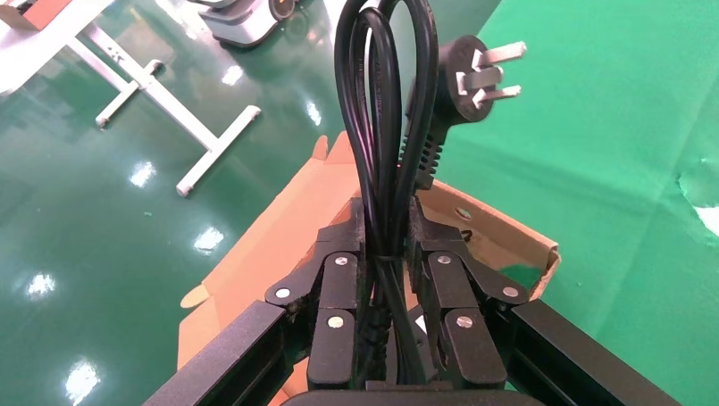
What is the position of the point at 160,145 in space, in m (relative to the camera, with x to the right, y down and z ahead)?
(-0.914, -0.263, 1.786)

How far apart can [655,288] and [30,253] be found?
2210 mm

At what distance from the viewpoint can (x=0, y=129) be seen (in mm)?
2351

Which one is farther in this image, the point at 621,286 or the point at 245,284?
the point at 245,284

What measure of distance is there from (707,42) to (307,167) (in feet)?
1.576

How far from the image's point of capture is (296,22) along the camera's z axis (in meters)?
1.912

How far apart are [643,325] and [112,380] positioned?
1.518m

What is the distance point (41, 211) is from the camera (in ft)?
6.017

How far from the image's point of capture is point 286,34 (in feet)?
6.214

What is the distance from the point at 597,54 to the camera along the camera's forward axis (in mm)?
423

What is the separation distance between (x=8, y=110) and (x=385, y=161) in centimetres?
324.6

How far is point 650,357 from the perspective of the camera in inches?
11.24

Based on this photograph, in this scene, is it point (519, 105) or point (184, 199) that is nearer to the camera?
point (519, 105)

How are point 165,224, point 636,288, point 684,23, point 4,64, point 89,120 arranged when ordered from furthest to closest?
point 89,120 > point 165,224 > point 4,64 > point 684,23 > point 636,288

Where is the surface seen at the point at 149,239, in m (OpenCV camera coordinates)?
(-0.826, 0.144, 1.526)

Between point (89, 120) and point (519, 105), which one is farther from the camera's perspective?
point (89, 120)

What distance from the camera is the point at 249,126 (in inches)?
65.36

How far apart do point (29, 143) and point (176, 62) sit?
961 mm

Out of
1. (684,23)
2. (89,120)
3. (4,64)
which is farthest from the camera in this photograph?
(89,120)

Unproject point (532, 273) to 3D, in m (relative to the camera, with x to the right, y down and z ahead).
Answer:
(0.148, 0.060, 0.329)

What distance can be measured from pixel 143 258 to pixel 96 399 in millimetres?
490

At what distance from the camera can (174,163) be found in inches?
66.68

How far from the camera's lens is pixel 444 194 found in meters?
0.354
